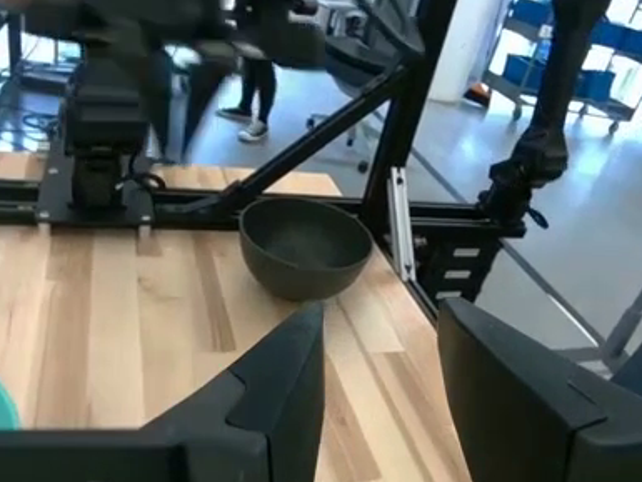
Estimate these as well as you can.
Operator: If I'm looking through this camera, how far away is the spot at (527, 327)?
[1] 7.5 ft [2] 15.5 ft [3] 32.3 ft [4] 3.6 ft
Robot: [1]
Operator: What is the depth value of the spot at (491, 296)?
[1] 3.2 ft [2] 8.0 ft [3] 2.0 ft [4] 5.1 ft
Robot: [2]
Operator: Could you estimate how far the spot at (579, 286) is from the camera?
[1] 8.6 ft [2] 15.4 ft
Robot: [1]
